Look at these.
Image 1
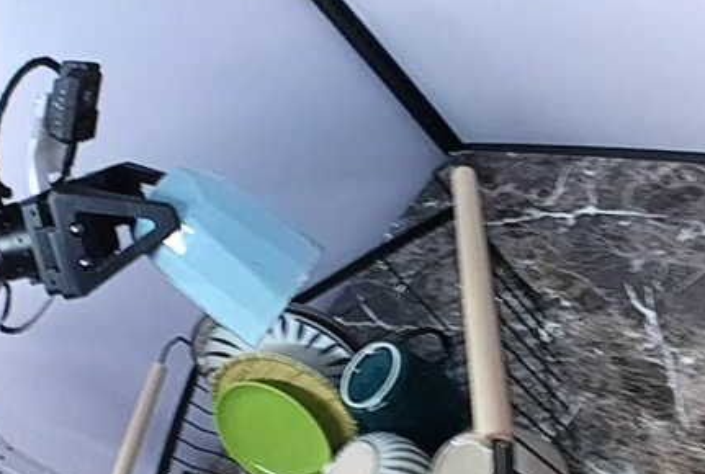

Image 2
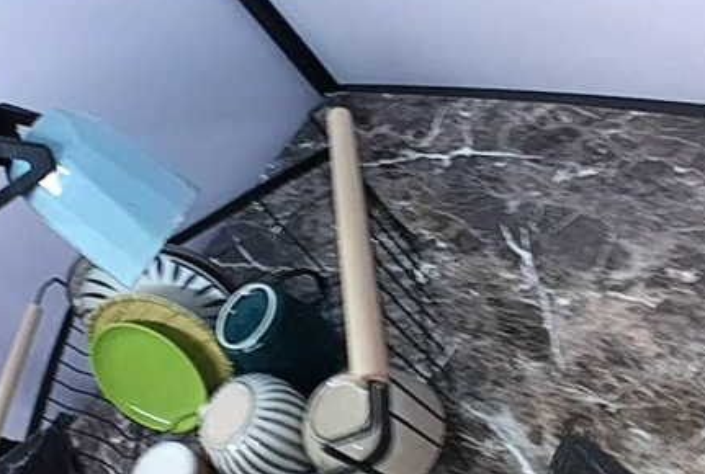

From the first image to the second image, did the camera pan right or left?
right
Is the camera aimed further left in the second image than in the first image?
no
